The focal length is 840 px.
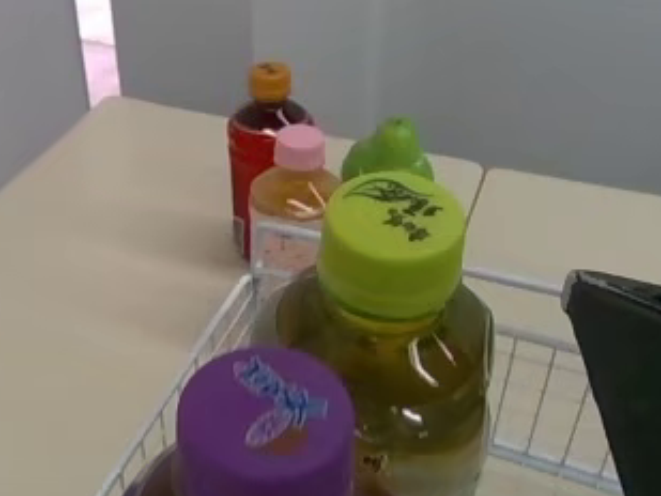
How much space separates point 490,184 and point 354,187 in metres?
0.546

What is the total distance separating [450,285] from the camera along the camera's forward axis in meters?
0.190

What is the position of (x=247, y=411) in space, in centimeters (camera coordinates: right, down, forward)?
(-1.4, 2.8, 14.4)

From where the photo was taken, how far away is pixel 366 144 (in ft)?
2.158

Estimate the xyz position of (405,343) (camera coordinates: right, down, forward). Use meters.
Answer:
(0.016, 0.021, 0.194)

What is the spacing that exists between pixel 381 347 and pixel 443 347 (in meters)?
0.015

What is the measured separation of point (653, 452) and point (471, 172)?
0.664 m

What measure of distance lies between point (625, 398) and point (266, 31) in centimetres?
91.7

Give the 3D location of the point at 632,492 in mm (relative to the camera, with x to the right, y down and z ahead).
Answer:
(32, 26, 96)

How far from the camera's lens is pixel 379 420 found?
19.6 centimetres

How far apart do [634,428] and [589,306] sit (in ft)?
0.051

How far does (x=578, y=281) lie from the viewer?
0.354 ft

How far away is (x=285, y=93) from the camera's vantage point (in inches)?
22.38

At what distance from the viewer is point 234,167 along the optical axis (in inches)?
23.32

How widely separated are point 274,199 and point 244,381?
1.174 ft

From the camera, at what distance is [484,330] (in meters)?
0.213

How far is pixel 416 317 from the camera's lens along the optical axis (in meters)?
0.189

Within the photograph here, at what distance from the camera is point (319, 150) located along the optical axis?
49.9cm
